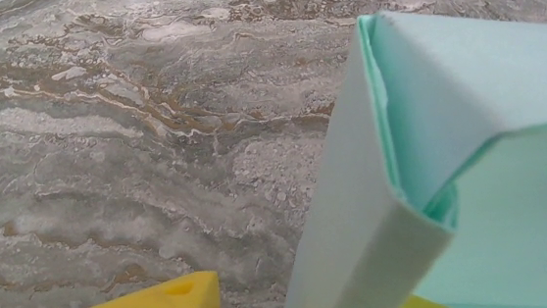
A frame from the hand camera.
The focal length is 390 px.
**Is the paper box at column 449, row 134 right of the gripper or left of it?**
right

